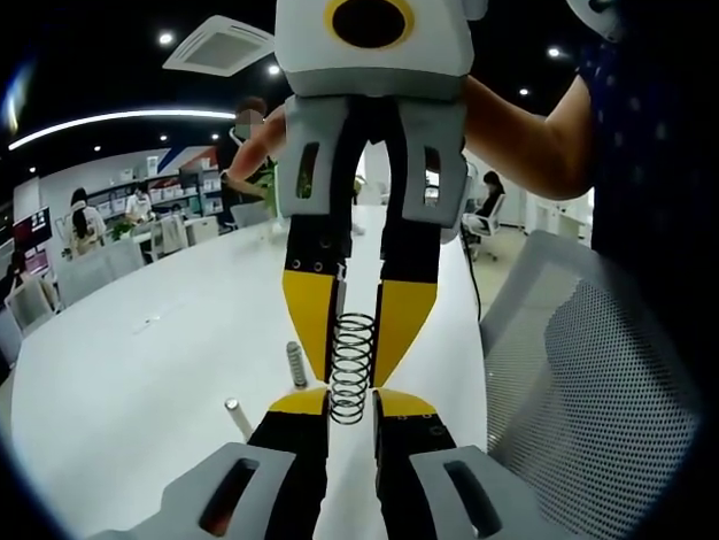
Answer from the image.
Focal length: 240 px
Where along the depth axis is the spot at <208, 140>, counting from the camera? 3.63 m.
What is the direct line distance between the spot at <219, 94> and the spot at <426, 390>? 4.36 m.
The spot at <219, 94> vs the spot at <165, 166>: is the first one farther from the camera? No.
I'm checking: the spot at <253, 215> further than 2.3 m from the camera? No.
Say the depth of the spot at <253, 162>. 0.12 m.
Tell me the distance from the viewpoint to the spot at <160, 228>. 1.99 m.
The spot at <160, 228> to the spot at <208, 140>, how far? 2.77 m.
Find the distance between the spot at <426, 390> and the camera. 0.23 m.
